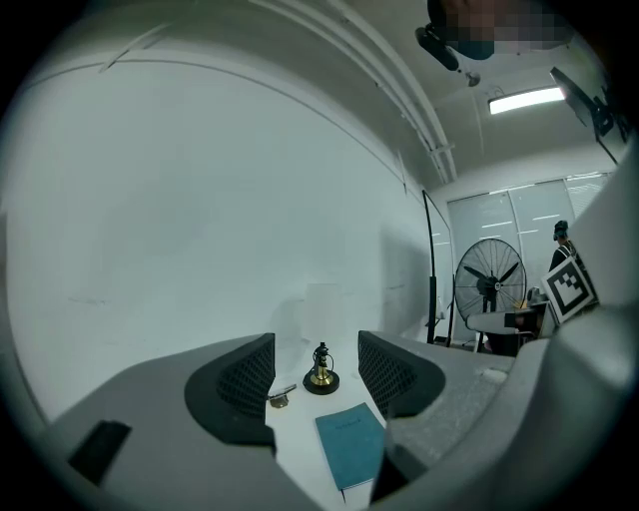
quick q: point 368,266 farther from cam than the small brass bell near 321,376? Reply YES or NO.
YES
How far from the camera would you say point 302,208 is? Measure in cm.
~62.0 cm
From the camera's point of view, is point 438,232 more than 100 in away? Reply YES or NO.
NO
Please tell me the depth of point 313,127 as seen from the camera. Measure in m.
~0.720 m
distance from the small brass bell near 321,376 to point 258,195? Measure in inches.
~27.3 in
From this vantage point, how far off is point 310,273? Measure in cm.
~60.9 cm
